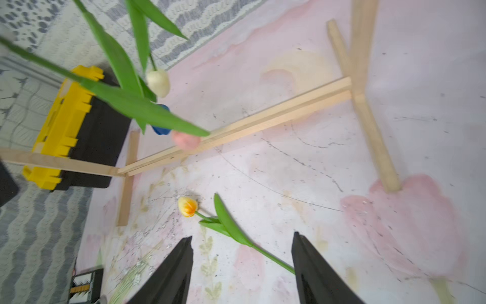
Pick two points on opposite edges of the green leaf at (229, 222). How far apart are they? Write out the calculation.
True size ≈ 9.1 cm
Endpoints: (213, 200), (244, 244)
Size in pixels = √((244 − 213)² + (244 − 200)²) = 54 px
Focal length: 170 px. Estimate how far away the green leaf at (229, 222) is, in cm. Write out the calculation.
Distance from the camera = focal length × true size / size in pixels = 170 × 9.1 / 54 = 28.6 cm
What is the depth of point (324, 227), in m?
0.232
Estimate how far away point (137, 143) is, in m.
0.558
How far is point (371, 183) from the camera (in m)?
0.219
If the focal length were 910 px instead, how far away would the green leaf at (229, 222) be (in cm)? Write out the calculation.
Distance from the camera = focal length × true size / size in pixels = 910 × 9.1 / 54 = 153.4 cm
